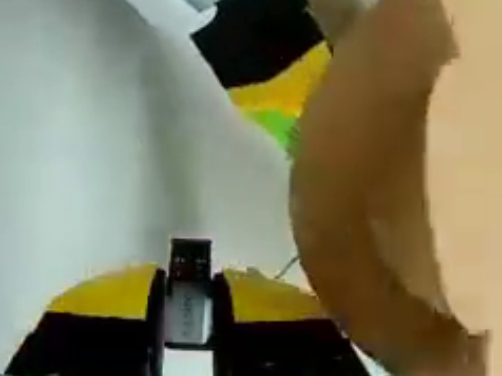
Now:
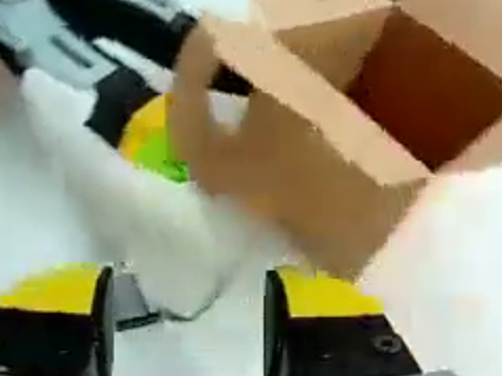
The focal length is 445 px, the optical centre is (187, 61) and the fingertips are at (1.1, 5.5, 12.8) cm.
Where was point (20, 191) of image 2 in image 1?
[70, 37]
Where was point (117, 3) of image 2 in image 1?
out of view
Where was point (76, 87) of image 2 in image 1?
[188, 0]
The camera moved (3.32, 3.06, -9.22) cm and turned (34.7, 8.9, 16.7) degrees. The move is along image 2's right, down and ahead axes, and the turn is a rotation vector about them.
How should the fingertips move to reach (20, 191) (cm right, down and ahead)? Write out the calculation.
Match in image 1: (70, 37)
Lens distortion: significant, but it mostly cancels in the depth
Corrected for the turn = (70, 37) rotated by (-34.7, -8.9, -16.7) degrees = (2, 401)
Disparity in y = 401 - 191 = 210 px
Pixels from centre = 401 - 61 = 340 px
Depth = (focal length × move down - pixels from centre × move ahead) / disparity = (445 × 3.06 - 340 × (-9.22)) / 210 = (1361.7 - (-3134.8)) / 210 = 4496.5 / 210 = 21.4 cm
Right of the camera ≈ -8.8 cm
Down from the camera ≈ 6.8 cm
Offset = (right, down, depth) - fingertips = (-8.8, 6.8, 21.4) - (1.1, 5.5, 12.8) = (-9.9, 1.3, 8.6) cm
Between the fingers? no
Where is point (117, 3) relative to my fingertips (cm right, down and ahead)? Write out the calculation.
Match in image 1: out of view, so can't triangulate
Estimated depth ≈ 24.1 cm
Right of the camera = (x - centre x) × depth / focal length = (117 - 187) × 24.1 / 445 = -3.8 cm
Down from the camera = (y - centre y) × depth / focal length = (3 - 61) × 24.1 / 445 = -3.1 cm
Offset = (right, down, depth) - fingertips = (-3.8, -3.1, 24.1) - (1.1, 5.5, 12.8) = (-4.9, -8.6, 11.3) cm
Between the fingers? no
